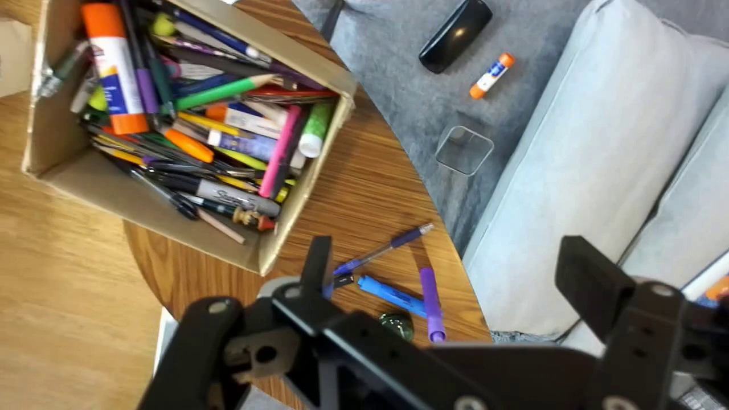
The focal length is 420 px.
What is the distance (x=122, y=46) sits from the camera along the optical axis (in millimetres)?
352

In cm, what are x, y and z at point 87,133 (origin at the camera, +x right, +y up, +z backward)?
(-29.2, 7.8, -43.6)

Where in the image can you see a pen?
(384, 249)

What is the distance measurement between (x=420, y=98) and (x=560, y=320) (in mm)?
566

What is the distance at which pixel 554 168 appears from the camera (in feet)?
2.488

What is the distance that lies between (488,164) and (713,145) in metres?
0.396

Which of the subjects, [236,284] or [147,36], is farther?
[236,284]

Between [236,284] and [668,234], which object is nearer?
[236,284]

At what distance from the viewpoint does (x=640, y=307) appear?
0.353 feet

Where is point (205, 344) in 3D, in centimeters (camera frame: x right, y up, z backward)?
(-3.6, -3.1, -9.4)

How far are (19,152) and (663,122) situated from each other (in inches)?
37.23

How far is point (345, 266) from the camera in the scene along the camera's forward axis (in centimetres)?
53.3

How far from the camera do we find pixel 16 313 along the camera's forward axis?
0.626m

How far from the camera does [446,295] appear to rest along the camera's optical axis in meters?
0.546

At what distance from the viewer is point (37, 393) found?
2.300ft

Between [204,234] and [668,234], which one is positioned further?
[668,234]

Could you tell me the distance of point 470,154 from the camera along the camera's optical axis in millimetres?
892

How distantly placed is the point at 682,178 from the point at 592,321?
0.771 m
